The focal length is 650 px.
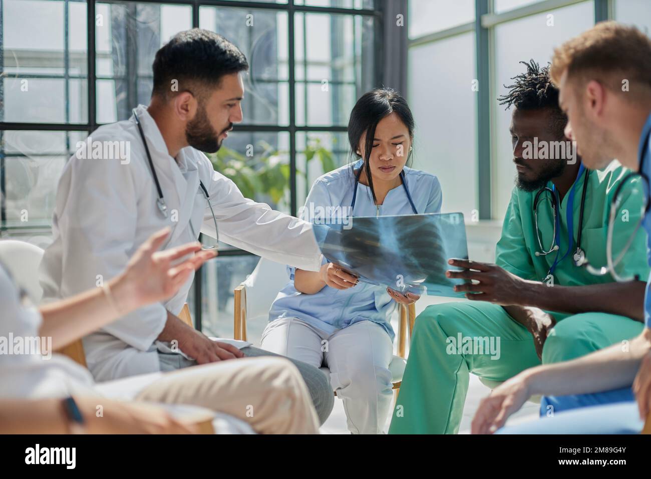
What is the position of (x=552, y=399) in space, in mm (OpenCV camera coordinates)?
(512, 361, 1471)

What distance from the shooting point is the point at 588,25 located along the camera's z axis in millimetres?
3461

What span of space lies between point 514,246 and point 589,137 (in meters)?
0.71

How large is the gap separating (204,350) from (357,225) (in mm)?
503

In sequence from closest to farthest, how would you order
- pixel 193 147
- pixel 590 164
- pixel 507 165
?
pixel 590 164
pixel 193 147
pixel 507 165

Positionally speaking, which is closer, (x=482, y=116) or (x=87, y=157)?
(x=87, y=157)

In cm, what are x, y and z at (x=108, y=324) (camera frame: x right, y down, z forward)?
(-48, 19, 145)

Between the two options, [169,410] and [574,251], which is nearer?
[169,410]

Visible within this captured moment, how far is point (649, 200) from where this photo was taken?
1.30 meters

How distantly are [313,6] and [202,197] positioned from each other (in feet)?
7.93

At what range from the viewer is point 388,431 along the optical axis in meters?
1.97

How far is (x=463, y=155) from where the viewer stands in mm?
4297

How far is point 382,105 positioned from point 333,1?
1.88 metres

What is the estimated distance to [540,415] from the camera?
5.23ft

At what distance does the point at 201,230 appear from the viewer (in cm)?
203

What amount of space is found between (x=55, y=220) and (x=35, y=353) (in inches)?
18.6

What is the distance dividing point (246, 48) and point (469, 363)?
8.62 feet

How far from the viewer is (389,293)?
2240 mm

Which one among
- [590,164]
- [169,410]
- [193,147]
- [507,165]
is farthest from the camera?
[507,165]

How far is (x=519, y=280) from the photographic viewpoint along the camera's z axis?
1.71 m

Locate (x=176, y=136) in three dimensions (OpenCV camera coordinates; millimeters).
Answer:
(-386, -267, 1692)

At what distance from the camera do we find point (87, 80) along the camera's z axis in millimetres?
3531

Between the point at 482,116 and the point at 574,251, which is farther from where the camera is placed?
the point at 482,116
